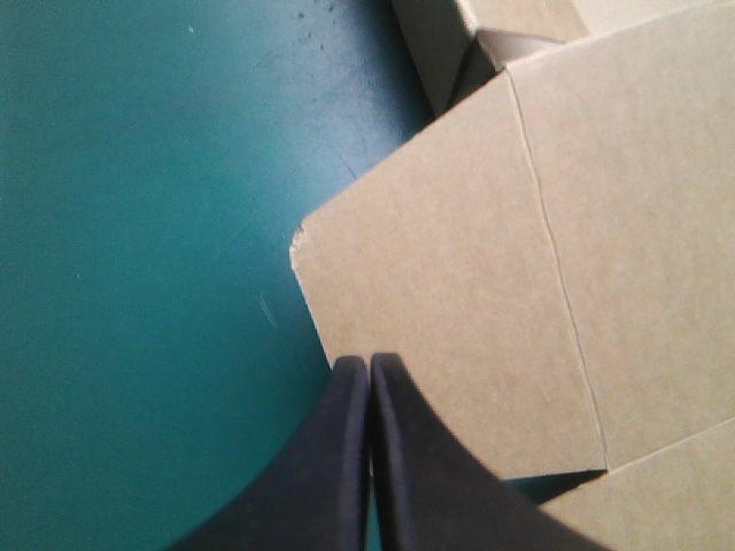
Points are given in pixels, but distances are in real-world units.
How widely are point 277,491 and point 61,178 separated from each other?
0.909 feet

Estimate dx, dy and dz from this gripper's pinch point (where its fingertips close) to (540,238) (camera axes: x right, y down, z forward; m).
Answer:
(0.048, -0.034, 0.041)

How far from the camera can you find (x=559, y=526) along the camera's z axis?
62 mm

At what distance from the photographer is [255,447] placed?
276 millimetres

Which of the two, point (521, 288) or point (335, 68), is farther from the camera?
point (335, 68)

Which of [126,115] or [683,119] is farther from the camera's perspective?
[126,115]

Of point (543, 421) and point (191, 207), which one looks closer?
point (543, 421)

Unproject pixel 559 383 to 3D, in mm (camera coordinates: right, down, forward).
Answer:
(57, 40, 166)

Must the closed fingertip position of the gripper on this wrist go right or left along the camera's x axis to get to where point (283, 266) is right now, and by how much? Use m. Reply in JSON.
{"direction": "left", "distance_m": 0.042}

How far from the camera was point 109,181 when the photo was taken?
29.6 centimetres

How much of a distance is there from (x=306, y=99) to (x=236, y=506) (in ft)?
0.85

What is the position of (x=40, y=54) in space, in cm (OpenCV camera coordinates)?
(-17.2, -10.3, 30.7)

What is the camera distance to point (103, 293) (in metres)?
0.29

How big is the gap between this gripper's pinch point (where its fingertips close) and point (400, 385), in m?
0.02

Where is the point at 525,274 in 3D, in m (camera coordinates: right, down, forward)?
(0.046, 0.008, 0.162)

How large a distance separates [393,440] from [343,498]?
0.02 m

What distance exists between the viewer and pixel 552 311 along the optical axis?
0.535ft

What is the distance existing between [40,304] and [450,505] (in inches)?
10.98

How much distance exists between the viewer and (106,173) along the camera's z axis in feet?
0.97

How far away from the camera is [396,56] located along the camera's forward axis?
30.6 cm

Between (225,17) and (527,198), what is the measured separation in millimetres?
222

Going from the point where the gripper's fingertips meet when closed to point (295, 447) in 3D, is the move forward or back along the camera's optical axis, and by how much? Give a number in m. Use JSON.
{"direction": "back", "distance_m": 0.038}

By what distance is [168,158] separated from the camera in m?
0.30

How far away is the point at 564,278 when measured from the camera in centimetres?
16.2

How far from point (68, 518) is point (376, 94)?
0.26 m
